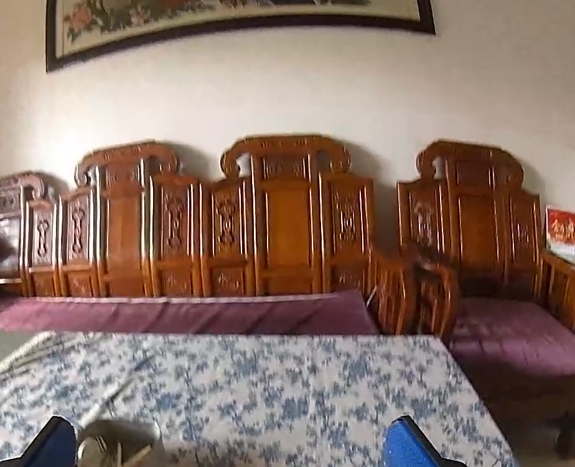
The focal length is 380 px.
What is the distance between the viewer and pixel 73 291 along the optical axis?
156.7cm

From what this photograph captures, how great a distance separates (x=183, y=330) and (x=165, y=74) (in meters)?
1.131

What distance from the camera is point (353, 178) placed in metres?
1.544

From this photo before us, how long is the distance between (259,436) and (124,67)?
1.664m

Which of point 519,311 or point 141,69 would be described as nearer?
point 519,311

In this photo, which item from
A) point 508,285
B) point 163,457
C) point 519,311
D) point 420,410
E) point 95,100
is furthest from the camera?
point 95,100

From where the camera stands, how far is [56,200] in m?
1.616

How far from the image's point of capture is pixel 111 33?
1.515 meters

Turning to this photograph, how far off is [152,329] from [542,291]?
1.603 meters

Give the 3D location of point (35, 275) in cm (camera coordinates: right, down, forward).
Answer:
(-122.7, 15.8, 158.7)

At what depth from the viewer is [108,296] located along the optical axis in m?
1.553

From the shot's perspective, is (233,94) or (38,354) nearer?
(38,354)

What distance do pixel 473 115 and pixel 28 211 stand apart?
2.148 m

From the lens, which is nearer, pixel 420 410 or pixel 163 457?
pixel 163 457

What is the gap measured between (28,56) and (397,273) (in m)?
2.026

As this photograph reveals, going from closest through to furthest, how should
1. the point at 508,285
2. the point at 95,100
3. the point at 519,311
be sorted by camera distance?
the point at 519,311 → the point at 508,285 → the point at 95,100

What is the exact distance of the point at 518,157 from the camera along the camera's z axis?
1.529 meters

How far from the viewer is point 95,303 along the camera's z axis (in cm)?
144.9

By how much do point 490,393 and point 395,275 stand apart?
44.2cm

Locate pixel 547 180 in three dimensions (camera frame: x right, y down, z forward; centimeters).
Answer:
(124.6, -32.6, 152.6)

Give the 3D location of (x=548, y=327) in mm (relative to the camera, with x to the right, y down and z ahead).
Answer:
(964, 272, 1131)

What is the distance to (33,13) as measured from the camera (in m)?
1.505

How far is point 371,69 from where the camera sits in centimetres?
152.8
